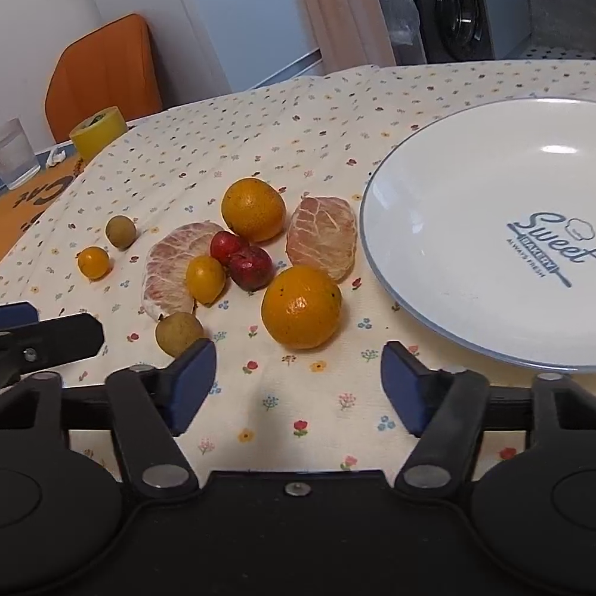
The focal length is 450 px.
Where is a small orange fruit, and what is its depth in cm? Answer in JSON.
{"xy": [253, 207], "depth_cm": 27.5}
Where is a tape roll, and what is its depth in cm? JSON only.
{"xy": [97, 132], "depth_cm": 54.0}
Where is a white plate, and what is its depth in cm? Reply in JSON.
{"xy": [551, 234], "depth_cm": 21.2}
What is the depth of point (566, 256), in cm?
19.8
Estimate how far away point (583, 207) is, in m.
0.217
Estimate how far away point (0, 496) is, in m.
0.043
